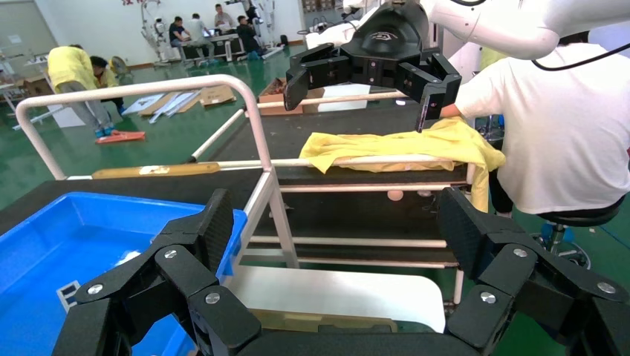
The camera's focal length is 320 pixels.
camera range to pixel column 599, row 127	3.9 ft
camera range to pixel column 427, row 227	4.8 ft
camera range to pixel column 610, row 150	4.0 ft
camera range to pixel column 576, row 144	4.1 ft
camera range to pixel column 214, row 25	20.0 ft
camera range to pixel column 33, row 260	1.8 ft
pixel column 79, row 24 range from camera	19.2 ft
